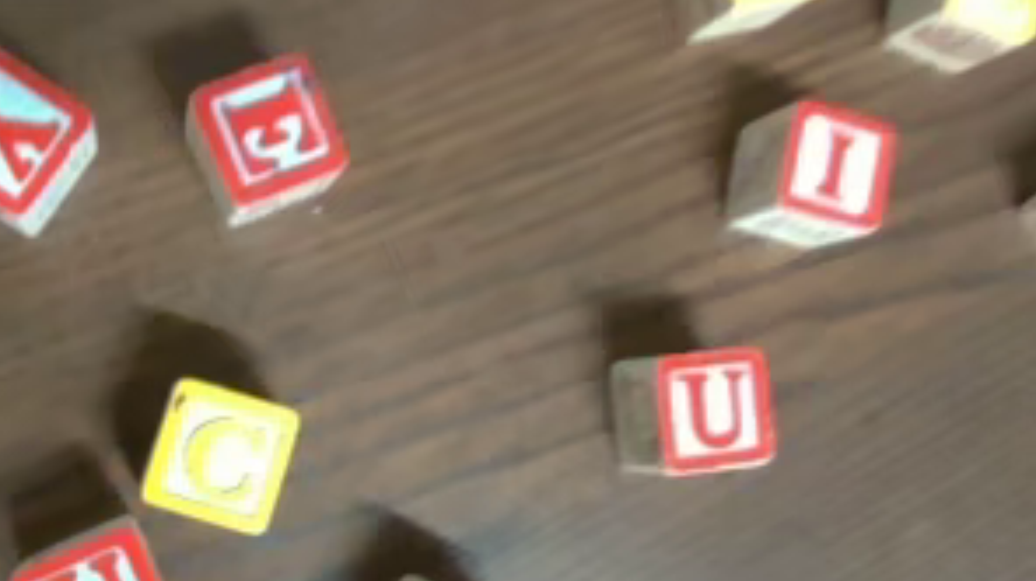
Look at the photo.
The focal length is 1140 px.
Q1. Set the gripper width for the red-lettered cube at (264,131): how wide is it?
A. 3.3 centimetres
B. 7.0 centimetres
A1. A. 3.3 centimetres

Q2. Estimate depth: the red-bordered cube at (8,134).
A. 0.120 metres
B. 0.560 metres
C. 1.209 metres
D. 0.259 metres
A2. D. 0.259 metres

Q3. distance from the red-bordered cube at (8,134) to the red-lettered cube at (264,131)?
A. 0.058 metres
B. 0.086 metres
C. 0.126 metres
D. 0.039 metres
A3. A. 0.058 metres

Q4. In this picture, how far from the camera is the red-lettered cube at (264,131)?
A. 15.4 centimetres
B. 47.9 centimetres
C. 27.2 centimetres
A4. C. 27.2 centimetres

